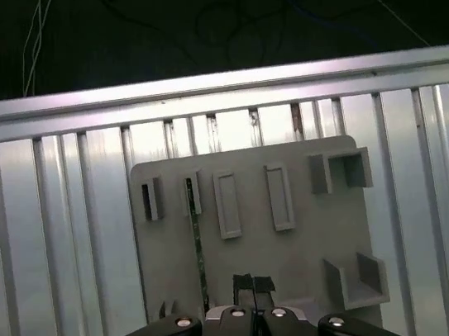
Along the camera's viewing axis, the grey holder plate near <297, 240> is 29.6cm out.
Straight-line distance, the grey holder plate near <297, 240> to pixel <140, 22>: 107.9cm.
The vector from pixel <385, 292> to pixel <308, 18> has a length of 111.3cm.
The distance from the camera to pixel <308, 18> is 115.5cm.
Of pixel <140, 22> and pixel <371, 310>, the one with the larger depth is pixel <140, 22>.
Pixel <264, 10> lies at roughly 115.0cm from the camera.
The distance from pixel <264, 10> to pixel <123, 13> is 49.4cm.
Comparing how far pixel <110, 166> and pixel <123, 13> are from the camera, the nearer is pixel <110, 166>.
